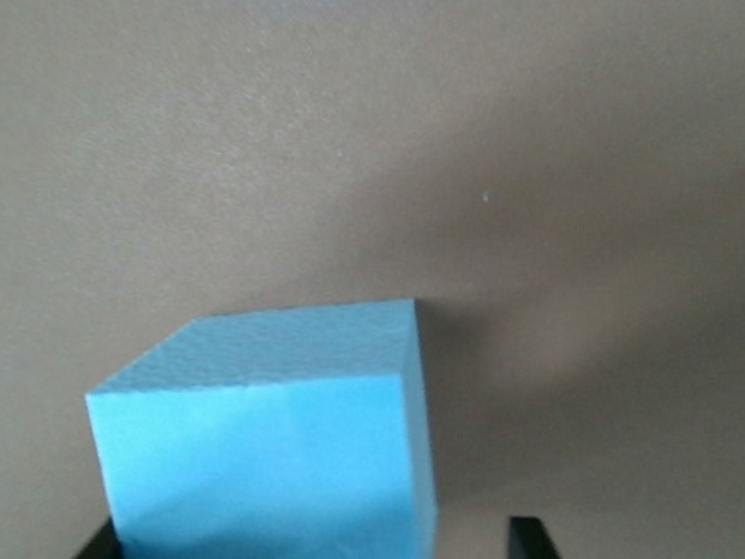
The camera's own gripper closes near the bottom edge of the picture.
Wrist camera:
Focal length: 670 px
Measured from the fingertips in the gripper frame, the blue block seen at (262, 439) lies 0.4 inches to the left, 1.6 inches up and 1.8 inches back.
